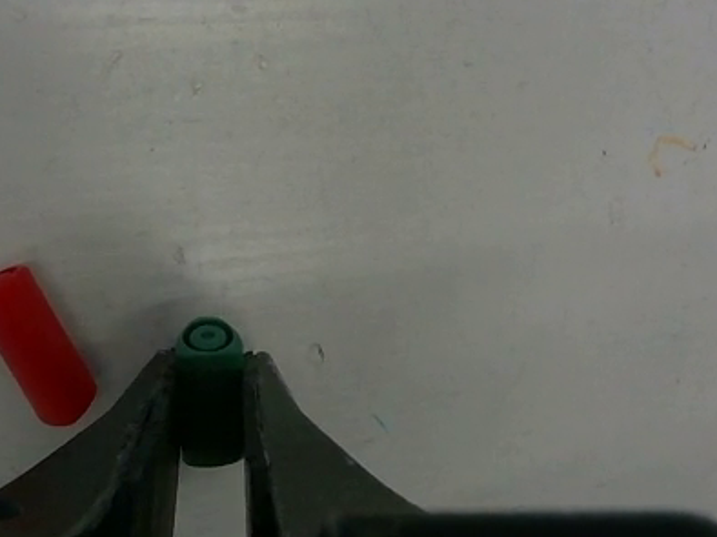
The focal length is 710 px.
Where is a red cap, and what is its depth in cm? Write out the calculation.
Location: (10, 304)
Opposite edges: (7, 363), (64, 329)
Span in the image = √((64 - 7)² + (363 - 329)²) = 66 px
Real span ≈ 1.2 cm
Distance = focal length × real span / span in the image = 710 × 1.2 / 66 = 12.9 cm
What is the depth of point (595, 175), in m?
0.180
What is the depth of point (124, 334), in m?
0.147
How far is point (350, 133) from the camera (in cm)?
15.4
